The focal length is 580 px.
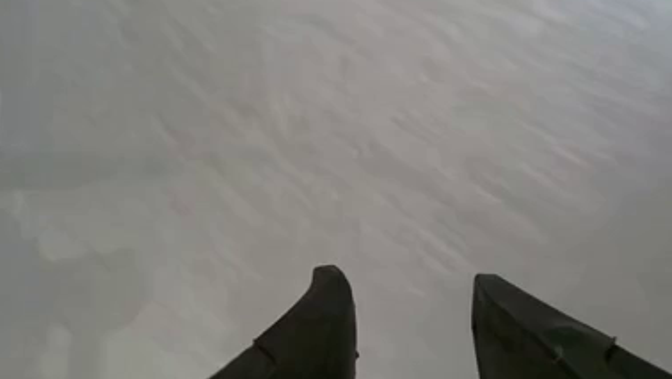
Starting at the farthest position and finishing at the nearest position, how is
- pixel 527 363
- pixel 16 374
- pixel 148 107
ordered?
1. pixel 16 374
2. pixel 148 107
3. pixel 527 363

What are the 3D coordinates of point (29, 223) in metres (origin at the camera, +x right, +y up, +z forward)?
(-0.159, -0.018, 0.304)

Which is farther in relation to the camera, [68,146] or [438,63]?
[68,146]

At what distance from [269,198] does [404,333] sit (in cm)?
7.0

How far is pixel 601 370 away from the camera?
6.6cm

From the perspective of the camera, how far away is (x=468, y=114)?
172 millimetres

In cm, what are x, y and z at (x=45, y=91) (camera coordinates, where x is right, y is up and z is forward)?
(-14.2, 4.8, 28.6)

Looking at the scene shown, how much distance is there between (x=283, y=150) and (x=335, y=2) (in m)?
0.055

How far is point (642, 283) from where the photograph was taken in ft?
0.488

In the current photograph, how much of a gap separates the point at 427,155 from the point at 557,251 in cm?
4.8

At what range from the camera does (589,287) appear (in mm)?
156

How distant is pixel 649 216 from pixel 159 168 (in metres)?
0.187

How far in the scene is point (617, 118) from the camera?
0.149 meters

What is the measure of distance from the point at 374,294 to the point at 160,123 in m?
0.118

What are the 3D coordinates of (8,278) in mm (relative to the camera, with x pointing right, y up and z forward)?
(-179, -49, 319)

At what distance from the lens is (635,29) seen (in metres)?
0.145

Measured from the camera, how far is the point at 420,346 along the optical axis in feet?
0.612

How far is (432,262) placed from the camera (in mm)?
182

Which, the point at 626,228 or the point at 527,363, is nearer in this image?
the point at 527,363

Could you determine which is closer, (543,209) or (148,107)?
(543,209)

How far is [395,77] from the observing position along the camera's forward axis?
184mm

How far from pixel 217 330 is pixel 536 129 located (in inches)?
5.86

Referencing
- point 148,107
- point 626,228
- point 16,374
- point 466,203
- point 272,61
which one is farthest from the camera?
point 16,374
